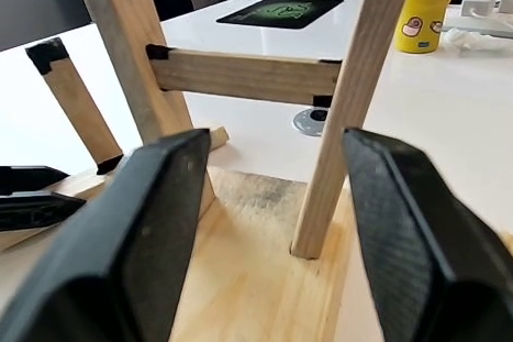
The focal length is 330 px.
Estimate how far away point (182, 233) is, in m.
0.081
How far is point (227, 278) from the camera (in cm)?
19.7
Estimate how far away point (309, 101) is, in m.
0.182
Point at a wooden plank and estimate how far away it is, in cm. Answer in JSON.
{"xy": [291, 80], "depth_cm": 18.1}
